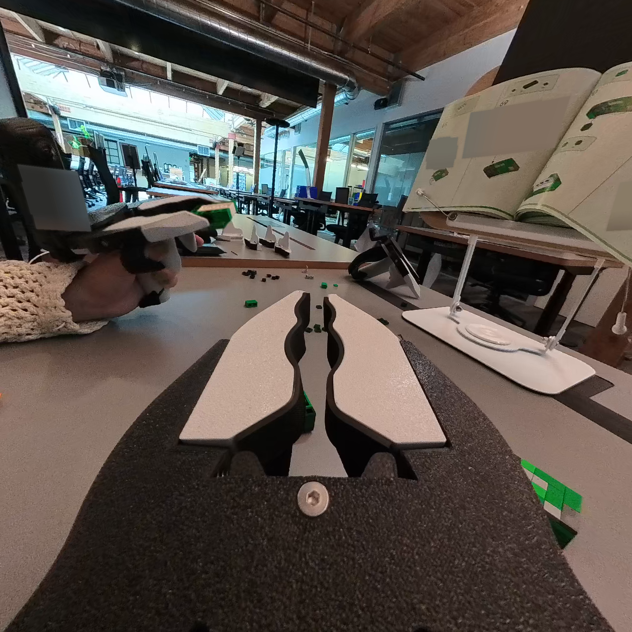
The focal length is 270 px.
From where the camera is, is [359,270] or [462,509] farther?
[359,270]

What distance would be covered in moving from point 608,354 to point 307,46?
5402mm

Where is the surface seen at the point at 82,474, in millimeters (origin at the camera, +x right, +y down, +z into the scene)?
(-134, 91, 153)

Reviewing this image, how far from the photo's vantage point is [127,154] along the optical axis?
11.984ft

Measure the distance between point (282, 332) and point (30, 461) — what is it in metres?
0.183

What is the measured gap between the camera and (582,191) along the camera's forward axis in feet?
0.860

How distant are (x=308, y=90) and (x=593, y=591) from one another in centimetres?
613.9

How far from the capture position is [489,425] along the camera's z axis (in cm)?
6.7

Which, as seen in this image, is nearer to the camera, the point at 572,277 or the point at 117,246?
the point at 117,246

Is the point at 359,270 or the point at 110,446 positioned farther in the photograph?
the point at 359,270

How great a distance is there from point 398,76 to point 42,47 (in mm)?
6648

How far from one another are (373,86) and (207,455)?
6.600 m

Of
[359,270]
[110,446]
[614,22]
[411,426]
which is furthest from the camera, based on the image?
[359,270]

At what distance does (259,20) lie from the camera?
3.963m

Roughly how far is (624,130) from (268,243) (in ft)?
2.155

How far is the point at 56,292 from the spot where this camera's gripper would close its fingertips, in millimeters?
269

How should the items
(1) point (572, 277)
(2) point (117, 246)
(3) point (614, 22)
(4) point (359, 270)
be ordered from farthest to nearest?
1. (1) point (572, 277)
2. (4) point (359, 270)
3. (3) point (614, 22)
4. (2) point (117, 246)

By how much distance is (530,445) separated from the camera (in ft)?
0.726

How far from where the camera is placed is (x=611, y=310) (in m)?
1.743

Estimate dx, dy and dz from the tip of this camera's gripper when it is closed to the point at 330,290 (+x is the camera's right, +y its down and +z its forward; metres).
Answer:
(0.028, -0.042, 0.387)

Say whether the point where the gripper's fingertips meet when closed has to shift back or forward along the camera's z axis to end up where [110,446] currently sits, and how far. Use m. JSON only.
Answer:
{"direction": "forward", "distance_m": 0.027}

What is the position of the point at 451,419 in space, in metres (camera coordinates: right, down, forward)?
(0.035, 0.027, 0.068)

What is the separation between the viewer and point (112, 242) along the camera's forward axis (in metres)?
0.233

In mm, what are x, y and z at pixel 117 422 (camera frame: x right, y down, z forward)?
(-140, 75, 187)

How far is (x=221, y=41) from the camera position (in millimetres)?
3927

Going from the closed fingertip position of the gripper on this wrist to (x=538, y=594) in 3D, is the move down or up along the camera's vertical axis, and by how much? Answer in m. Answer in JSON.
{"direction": "down", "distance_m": 0.051}

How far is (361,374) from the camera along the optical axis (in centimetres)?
8.1
